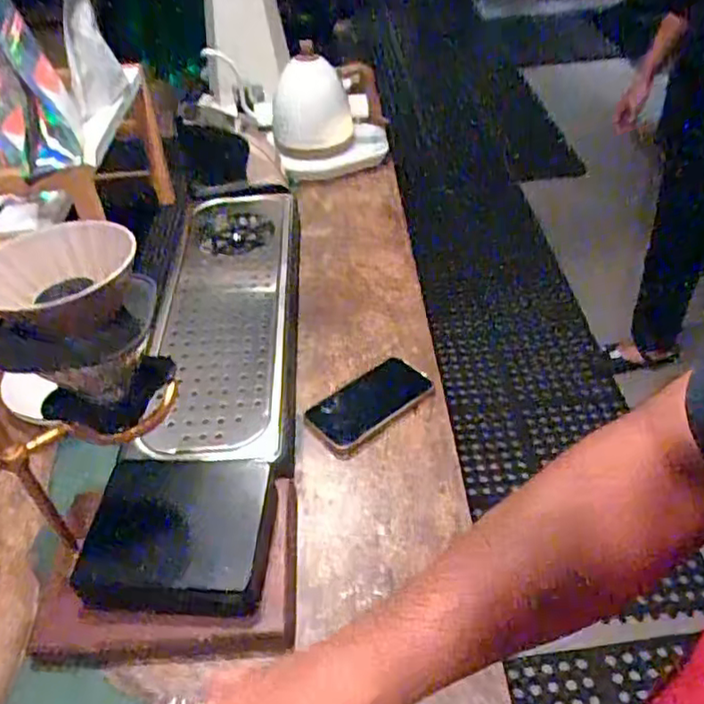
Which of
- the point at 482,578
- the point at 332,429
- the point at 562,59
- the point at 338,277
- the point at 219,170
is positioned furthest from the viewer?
the point at 219,170

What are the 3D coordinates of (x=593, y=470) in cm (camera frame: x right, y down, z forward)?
(13.6, 6.6, 36.7)

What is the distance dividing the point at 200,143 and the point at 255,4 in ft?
1.049

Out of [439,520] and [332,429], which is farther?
[332,429]

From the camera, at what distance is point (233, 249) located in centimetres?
92.3

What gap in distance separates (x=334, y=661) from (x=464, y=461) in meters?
0.712

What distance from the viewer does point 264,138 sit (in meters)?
1.019

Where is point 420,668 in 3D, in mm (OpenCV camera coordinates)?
(37, 172, 353)

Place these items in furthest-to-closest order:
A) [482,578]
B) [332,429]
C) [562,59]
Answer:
[332,429]
[562,59]
[482,578]

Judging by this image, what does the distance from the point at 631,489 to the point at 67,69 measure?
0.788 metres

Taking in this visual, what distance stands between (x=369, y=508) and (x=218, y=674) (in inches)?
7.78

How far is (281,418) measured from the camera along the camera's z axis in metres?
0.675

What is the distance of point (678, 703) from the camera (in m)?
0.324

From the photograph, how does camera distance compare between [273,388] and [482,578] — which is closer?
[482,578]

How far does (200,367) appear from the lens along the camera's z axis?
723 mm

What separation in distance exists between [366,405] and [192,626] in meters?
0.288

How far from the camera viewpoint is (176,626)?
53.5 cm

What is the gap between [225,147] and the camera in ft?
3.215

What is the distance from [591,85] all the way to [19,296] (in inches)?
18.53

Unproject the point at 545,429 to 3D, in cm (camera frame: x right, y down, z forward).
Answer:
(31.2, 12.4, 104.7)

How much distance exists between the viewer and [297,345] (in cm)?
80.2

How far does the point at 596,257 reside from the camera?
2.637 ft
